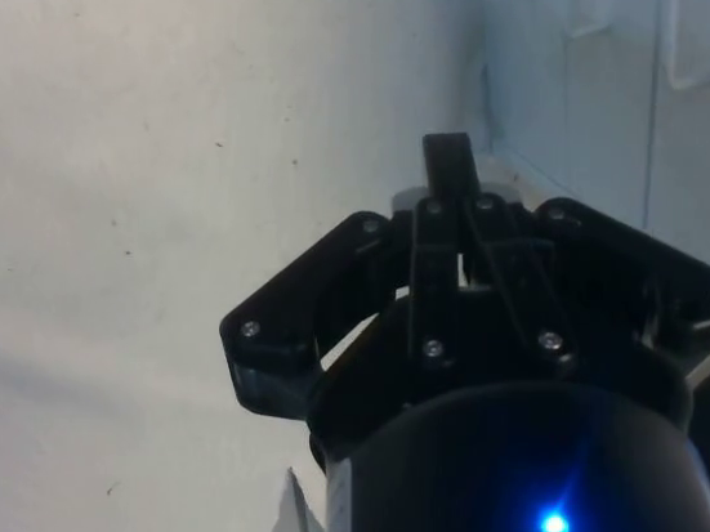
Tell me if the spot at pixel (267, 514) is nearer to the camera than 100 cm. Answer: Yep
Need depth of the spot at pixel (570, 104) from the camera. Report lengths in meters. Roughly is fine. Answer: ~0.48 m
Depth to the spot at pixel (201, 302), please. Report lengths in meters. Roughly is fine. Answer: ~0.58 m
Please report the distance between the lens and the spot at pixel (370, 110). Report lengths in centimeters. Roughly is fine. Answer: ~55 cm
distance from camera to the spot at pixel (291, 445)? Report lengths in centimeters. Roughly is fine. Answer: ~70 cm
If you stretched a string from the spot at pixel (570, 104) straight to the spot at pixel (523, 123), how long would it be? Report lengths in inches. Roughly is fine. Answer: ~3 in
